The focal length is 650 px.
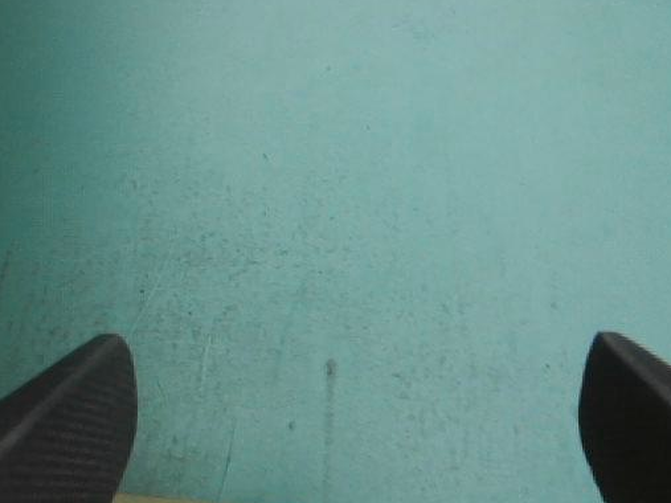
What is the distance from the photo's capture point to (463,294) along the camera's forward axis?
41.5cm

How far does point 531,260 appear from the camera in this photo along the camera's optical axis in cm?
43.1

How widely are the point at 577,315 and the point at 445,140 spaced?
147 millimetres

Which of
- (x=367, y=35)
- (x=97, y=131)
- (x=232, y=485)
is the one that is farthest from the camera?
(x=367, y=35)

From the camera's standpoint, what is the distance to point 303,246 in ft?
1.362

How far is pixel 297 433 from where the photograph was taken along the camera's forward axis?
1.223 ft

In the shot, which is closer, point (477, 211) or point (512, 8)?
point (477, 211)

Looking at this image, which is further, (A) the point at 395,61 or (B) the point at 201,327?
(A) the point at 395,61

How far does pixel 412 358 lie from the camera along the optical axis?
0.396 metres

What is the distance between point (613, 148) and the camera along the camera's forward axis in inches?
18.72

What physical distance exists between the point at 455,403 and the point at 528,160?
0.182 meters

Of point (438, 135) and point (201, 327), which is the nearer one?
point (201, 327)

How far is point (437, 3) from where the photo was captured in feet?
1.681

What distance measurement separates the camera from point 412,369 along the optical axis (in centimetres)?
39.3

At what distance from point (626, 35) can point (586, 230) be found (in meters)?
0.191

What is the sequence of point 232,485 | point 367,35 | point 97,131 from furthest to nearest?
point 367,35, point 97,131, point 232,485

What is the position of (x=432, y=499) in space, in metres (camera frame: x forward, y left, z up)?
(0.368, -0.053, -0.135)

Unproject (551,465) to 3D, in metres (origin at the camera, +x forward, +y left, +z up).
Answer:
(0.383, -0.123, -0.121)

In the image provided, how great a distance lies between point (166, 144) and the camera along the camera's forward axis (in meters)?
0.432

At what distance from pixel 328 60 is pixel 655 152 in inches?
9.89

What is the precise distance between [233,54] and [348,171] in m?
0.124

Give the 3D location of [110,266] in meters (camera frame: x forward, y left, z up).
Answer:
(0.397, 0.134, -0.009)

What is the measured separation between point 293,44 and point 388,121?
9.4 cm
